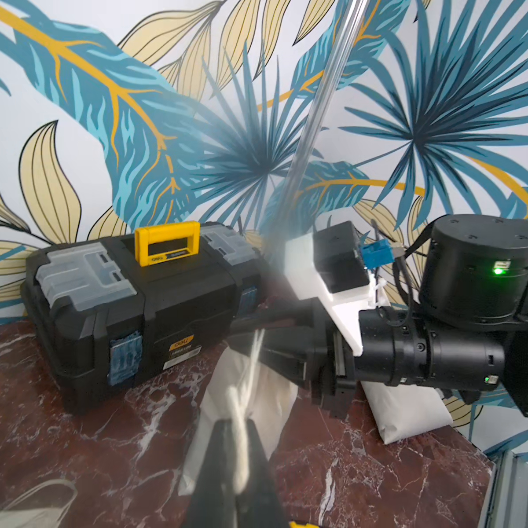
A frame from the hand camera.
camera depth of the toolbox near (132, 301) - 419 millimetres
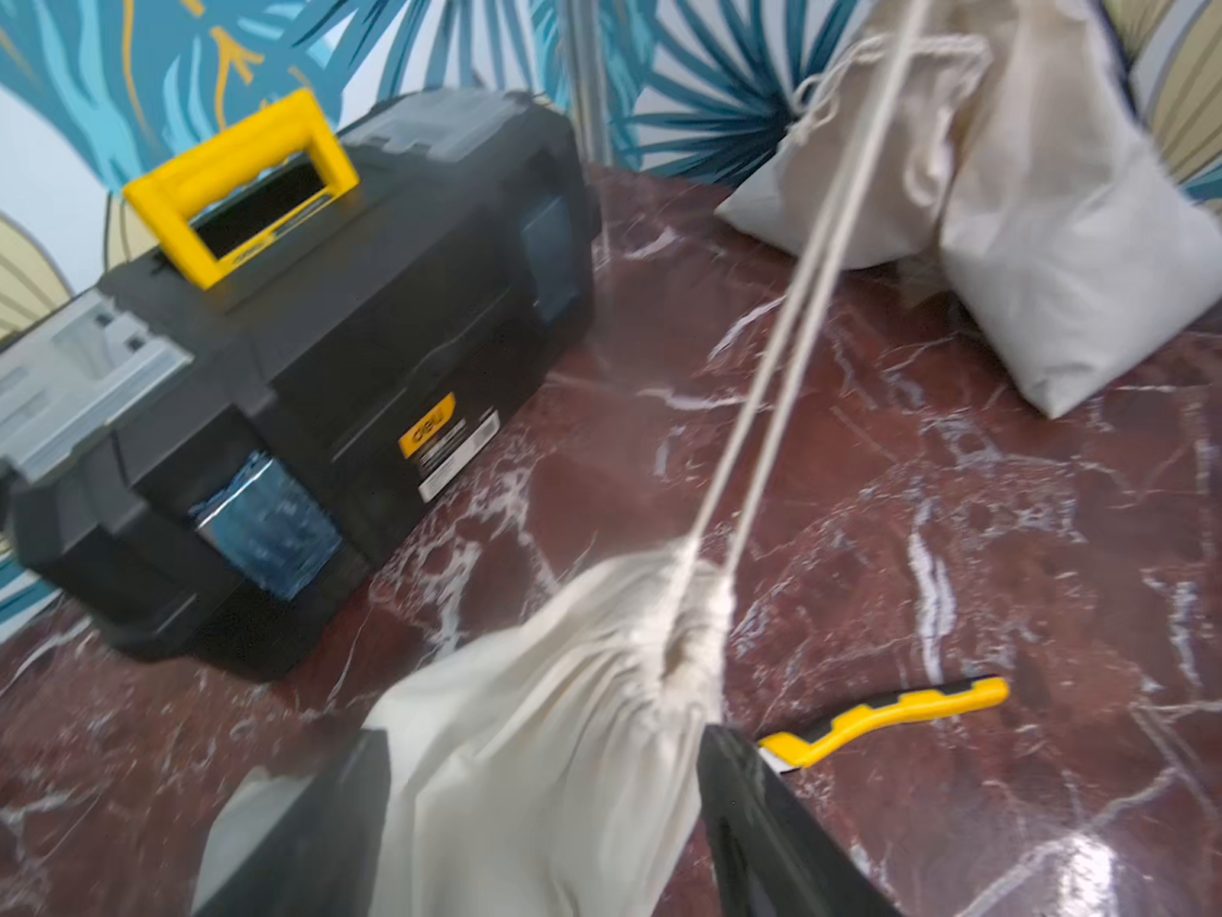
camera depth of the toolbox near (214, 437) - 245 millimetres
